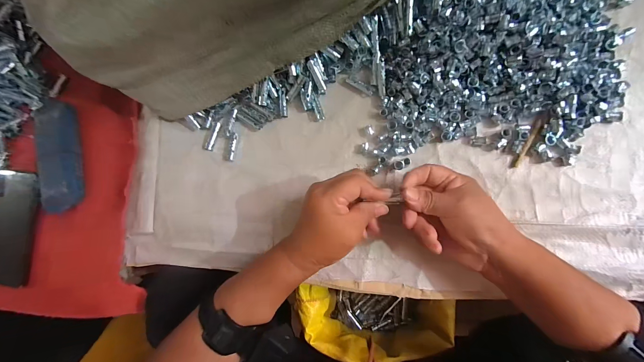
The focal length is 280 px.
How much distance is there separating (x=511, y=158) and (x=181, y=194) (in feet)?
1.375

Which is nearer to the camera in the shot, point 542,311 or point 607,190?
point 542,311

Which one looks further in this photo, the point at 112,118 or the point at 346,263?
the point at 112,118

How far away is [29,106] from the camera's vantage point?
0.416m

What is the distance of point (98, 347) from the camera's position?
50.2 cm

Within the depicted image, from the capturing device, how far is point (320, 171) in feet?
1.150

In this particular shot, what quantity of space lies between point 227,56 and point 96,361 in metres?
0.581

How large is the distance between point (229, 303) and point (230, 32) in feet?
0.914

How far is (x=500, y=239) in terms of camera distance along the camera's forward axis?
0.250 meters

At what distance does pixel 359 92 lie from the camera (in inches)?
13.89

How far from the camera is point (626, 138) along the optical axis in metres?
0.295

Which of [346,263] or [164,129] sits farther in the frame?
[164,129]

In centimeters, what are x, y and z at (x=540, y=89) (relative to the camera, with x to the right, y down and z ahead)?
(23.8, -10.0, 30.0)

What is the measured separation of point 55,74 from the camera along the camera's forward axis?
41.4 centimetres

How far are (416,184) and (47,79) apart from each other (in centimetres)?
54.3

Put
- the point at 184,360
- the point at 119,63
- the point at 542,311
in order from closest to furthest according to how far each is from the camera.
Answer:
the point at 542,311 < the point at 184,360 < the point at 119,63

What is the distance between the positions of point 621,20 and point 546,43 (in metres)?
0.108

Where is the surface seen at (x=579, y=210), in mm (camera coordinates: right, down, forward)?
(280, 32, 299)

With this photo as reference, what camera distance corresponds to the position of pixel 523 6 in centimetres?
28.1

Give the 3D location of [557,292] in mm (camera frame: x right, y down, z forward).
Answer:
(204, 97, 239)

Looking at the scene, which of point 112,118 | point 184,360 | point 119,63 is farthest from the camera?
point 112,118

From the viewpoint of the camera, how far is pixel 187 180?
0.383 metres

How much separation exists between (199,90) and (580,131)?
1.434ft
